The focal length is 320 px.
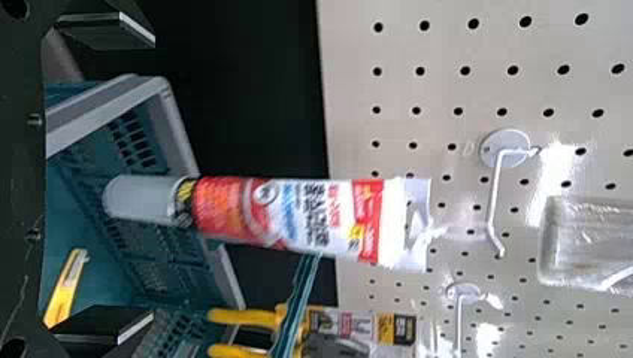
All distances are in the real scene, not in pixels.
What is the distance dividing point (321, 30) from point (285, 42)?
6.0 cm

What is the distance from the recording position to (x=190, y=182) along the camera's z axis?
21.0cm

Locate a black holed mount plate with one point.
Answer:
(18, 185)

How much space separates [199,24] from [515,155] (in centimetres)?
28.1

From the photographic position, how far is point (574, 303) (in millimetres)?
314

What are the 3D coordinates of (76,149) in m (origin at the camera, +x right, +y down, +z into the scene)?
(-0.224, -0.026, 0.299)

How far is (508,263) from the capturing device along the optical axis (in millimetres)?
302

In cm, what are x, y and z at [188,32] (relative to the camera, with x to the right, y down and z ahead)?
(-11.5, -13.2, 28.9)

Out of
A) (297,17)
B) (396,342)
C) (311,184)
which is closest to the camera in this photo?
(311,184)

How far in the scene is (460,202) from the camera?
0.903 ft

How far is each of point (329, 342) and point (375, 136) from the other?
0.188 meters

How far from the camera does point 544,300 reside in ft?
1.053

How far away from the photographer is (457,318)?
33.4 centimetres

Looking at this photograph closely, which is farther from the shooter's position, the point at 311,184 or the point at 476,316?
the point at 476,316

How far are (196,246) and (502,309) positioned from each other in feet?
1.088

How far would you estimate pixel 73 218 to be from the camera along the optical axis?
0.336m

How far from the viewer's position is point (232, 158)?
0.356 meters

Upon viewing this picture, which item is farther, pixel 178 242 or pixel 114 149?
pixel 178 242
